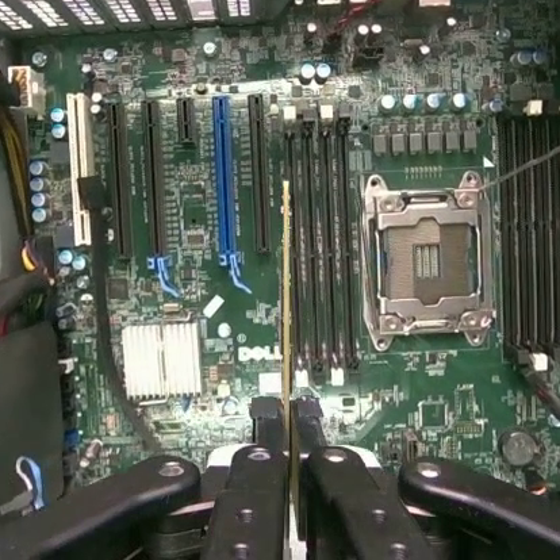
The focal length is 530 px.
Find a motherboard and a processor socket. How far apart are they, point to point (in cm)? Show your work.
Motherboard: at (414, 127), depth ≈ 31.1 cm
Processor socket: at (426, 238), depth ≈ 31.1 cm
Difference in the image plane ≈ 6.5 cm
Depth difference = 31.1 - 31.1 = 0.0 cm
Distance = sqrt(difference in the image plane^2 + depth difference^2) = sqrt(6.5^2 + 0.0^2) = 6.5 cm
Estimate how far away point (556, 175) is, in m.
0.309
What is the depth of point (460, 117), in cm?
31.0
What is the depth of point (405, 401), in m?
0.318
